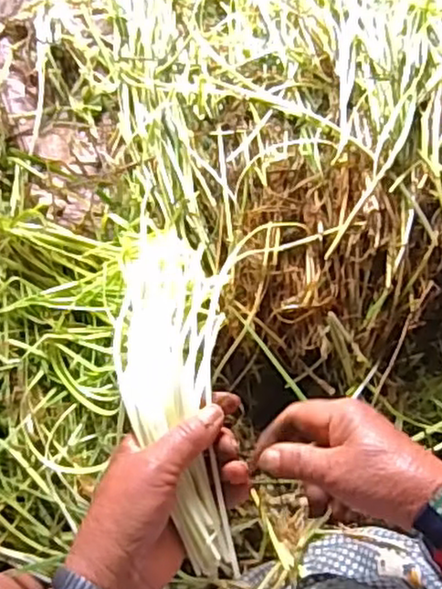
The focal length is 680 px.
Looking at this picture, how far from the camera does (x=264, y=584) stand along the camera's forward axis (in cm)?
55.5

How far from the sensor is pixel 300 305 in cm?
66.3

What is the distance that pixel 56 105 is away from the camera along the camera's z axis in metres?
0.807

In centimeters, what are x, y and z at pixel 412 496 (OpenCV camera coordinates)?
(11.2, 11.9, 39.9)

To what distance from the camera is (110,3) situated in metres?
0.869

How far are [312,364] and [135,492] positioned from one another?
1.016 ft

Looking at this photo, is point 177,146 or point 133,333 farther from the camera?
point 177,146

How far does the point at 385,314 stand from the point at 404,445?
0.296 metres

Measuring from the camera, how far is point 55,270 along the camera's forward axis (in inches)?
28.97

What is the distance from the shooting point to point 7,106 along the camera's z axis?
2.563 feet

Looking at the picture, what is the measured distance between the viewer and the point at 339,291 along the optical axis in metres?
0.679

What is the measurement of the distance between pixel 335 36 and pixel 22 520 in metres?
0.614

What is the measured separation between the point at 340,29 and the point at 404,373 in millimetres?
416

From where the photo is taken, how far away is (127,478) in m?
0.420

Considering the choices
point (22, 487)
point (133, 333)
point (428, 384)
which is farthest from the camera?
point (428, 384)

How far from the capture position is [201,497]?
44.8 centimetres

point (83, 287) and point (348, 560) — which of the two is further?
point (83, 287)

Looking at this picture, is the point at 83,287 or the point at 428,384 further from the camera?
the point at 428,384

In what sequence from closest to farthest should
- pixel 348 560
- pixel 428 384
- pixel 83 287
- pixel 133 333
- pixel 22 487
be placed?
pixel 133 333 → pixel 348 560 → pixel 22 487 → pixel 83 287 → pixel 428 384

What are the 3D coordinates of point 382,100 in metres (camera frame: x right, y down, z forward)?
(0.179, -0.216, 0.739)

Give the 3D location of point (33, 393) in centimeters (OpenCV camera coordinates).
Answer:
(-19.0, 10.0, 69.3)

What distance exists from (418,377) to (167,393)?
1.469 ft

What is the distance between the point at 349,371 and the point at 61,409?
0.294 m
